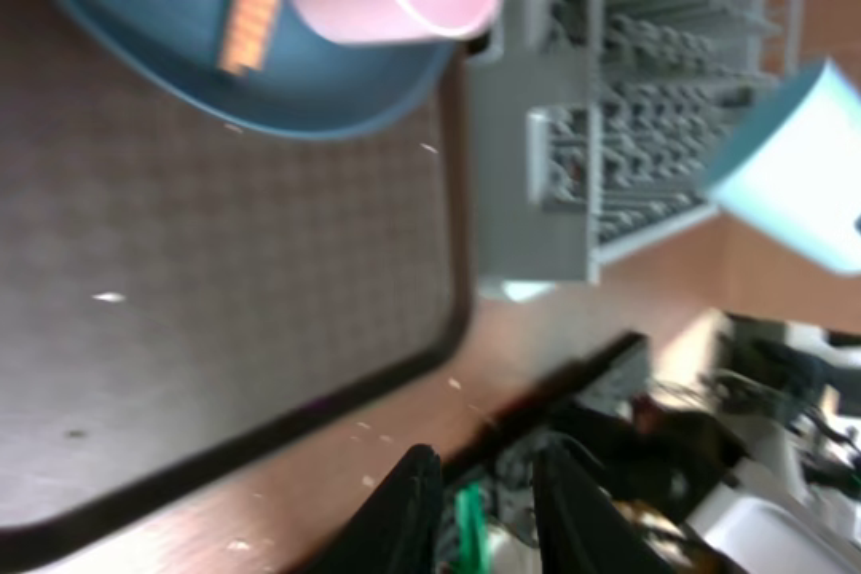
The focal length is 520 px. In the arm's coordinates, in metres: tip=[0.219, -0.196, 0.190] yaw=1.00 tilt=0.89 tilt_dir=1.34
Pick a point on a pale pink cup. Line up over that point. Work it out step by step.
Pale pink cup: at (455, 26)
Spot straight below the gripper: (129, 303)
Error right in the image ≈ 0.107 m
Error up in the image ≈ 0.119 m
Image right, in the arm's axes = (cos(yaw), sin(yaw)) = (cos(1.00), sin(1.00)) = (0.540, 0.841)
Image up, in the arm's axes = (-sin(yaw), cos(yaw)) = (-0.841, 0.540)
Move = error right × image right + error up × image up = 0.107 × (0.540, 0.841) + 0.119 × (-0.841, 0.540) = (-0.042, 0.154) m
Goal = tip + move = (0.219, -0.196) + (-0.042, 0.154) = (0.177, -0.042) m
Distance to move = √((-0.042)² + 0.154²) = 0.160 m
Lined up before the move (within 0.02 m)? 0.160 ≥ 0.02, so no
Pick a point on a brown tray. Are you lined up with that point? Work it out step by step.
Brown tray: at (220, 281)
Spot straight below the gripper: (129, 303)
Error right in the image ≈ 0.039 m
Error up in the image ≈ 0.005 m
Image right, in the arm's axes = (cos(yaw), sin(yaw)) = (cos(1.00), sin(1.00)) = (0.540, 0.841)
Image up, in the arm's axes = (-sin(yaw), cos(yaw)) = (-0.841, 0.540)
Move = error right × image right + error up × image up = 0.039 × (0.540, 0.841) + 0.005 × (-0.841, 0.540) = (0.017, 0.035) m
Goal = tip + move = (0.219, -0.196) + (0.017, 0.035) = (0.236, -0.161) m
Distance to move = √(0.017² + 0.035²) = 0.039 m
Lined up (within 0.02 m)? 0.039 ≥ 0.02, so no
